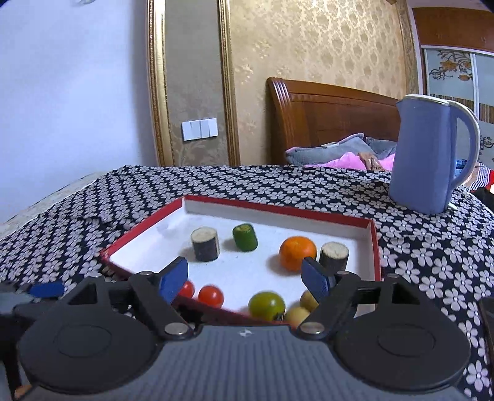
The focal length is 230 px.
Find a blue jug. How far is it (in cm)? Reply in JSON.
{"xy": [432, 154], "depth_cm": 32.1}
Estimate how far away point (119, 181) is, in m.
0.649
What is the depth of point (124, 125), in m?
0.936
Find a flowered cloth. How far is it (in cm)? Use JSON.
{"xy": [139, 197], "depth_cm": 51.9}
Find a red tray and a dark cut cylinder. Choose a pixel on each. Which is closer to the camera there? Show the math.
Red tray: at (278, 210), depth ≈ 33.9 cm
Dark cut cylinder: at (205, 244), depth ≈ 27.5 cm
Compare the depths: 27.5 < 33.9
Closer to the camera: dark cut cylinder
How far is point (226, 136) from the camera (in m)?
1.119
